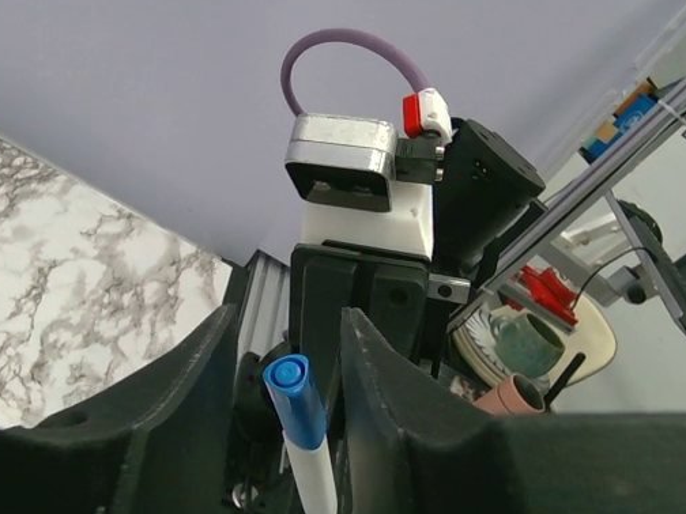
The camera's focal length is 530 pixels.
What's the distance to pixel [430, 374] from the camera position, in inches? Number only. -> 10.0
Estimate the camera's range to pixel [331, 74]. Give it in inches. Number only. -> 27.2
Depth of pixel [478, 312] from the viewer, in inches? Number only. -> 40.9
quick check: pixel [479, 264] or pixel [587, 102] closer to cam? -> pixel [479, 264]
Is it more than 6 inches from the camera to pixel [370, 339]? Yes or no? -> no
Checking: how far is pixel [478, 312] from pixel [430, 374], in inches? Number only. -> 32.1
